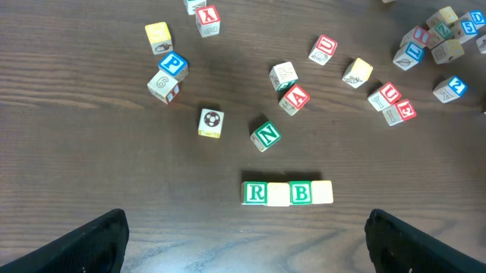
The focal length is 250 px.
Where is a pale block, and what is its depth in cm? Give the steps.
Location: (279, 189)
Edge pixels: (267, 194), (290, 195)
Apparent size = √((290 - 267)² + (195 - 194)²) = 23 px
Real size ≈ 3.0 cm
Distance from the camera = focal length · real size / apparent size = 250 · 3.0 / 23 = 32.6 cm
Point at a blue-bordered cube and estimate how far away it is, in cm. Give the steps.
Location: (172, 64)
Edge pixels: (163, 58), (187, 74)
Apparent size = √((187 - 163)² + (74 - 58)²) = 29 px
Real size ≈ 3.8 cm
Distance from the camera = focal length · real size / apparent size = 250 · 3.8 / 29 = 32.8 cm
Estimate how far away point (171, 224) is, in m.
0.319
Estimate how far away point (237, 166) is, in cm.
35.1
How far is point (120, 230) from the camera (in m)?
0.092
